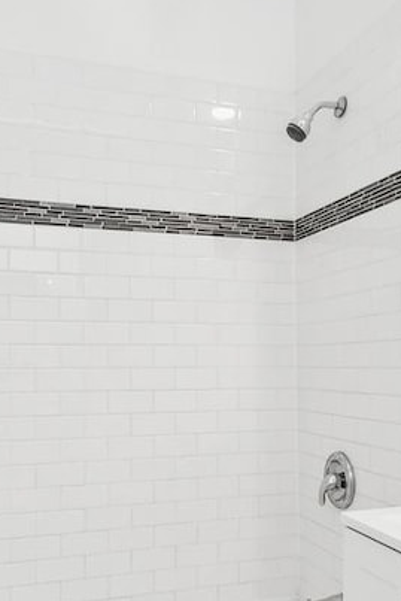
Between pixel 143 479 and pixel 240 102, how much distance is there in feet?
4.63

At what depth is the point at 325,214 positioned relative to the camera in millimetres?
2470

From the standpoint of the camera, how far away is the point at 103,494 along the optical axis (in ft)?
7.86

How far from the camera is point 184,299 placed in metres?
2.54

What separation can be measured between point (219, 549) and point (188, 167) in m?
1.38

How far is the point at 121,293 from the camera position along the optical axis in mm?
2474

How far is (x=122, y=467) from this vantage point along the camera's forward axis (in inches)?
95.3

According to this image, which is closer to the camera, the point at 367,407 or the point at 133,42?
the point at 367,407

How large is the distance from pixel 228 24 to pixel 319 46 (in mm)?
356

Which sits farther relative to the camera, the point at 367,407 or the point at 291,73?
the point at 291,73

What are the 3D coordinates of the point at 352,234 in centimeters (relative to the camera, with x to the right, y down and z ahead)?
(49, -20, 227)

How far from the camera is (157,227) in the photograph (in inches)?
99.5

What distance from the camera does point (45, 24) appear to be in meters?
2.49

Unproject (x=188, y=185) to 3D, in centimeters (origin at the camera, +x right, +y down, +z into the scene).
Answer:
(-4, -40, 259)

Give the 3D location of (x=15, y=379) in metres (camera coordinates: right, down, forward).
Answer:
(-0.61, 0.27, 2.35)

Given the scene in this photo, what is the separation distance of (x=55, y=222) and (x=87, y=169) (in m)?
0.22

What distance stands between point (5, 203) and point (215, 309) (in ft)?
2.60

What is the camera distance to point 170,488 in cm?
246

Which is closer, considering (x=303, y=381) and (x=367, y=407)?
(x=367, y=407)

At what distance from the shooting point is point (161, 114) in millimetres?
2582

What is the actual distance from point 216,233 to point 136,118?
0.48 metres
